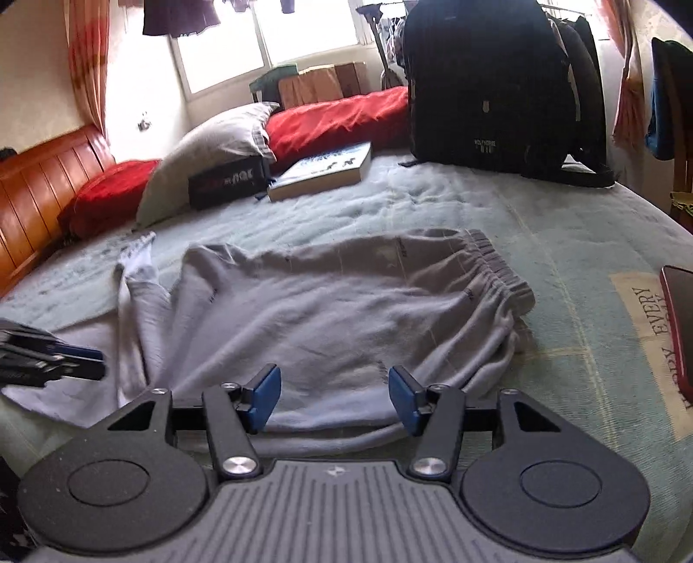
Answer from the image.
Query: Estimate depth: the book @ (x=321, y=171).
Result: Around 58.3 cm.
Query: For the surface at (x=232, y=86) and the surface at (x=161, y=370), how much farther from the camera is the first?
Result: Approximately 188.7 cm.
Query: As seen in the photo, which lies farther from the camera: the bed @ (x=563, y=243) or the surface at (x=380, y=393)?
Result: The farther one is the bed @ (x=563, y=243).
